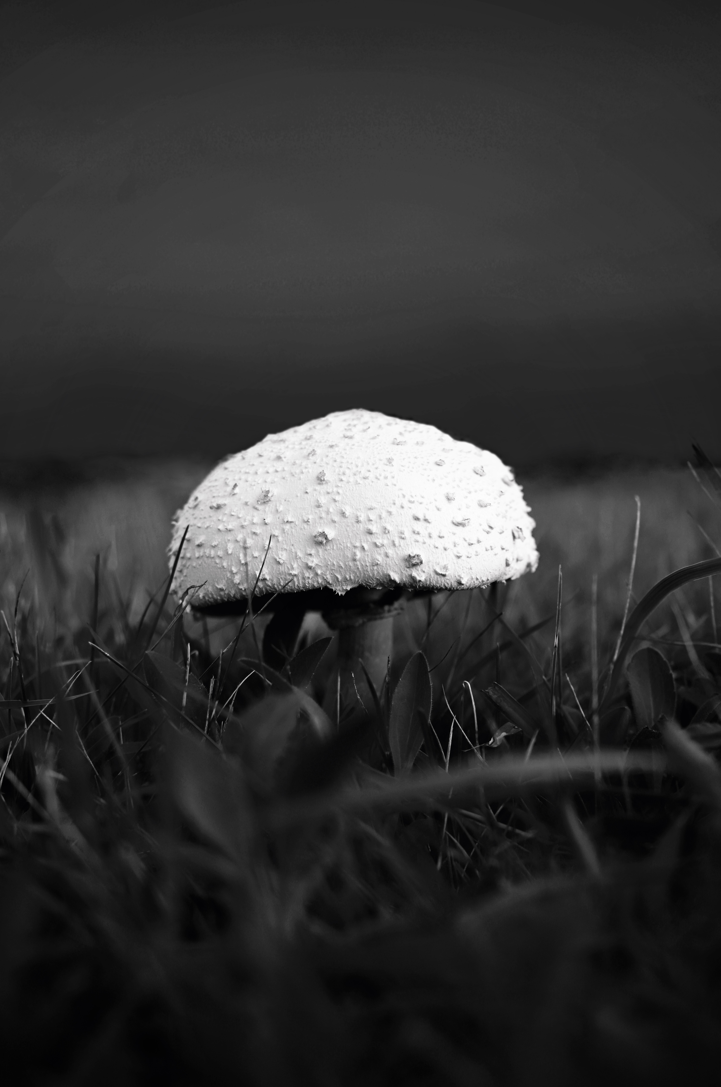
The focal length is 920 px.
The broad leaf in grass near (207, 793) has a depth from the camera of 18 cm.
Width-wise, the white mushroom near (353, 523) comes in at 9 cm.
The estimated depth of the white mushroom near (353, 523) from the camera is 30 cm.
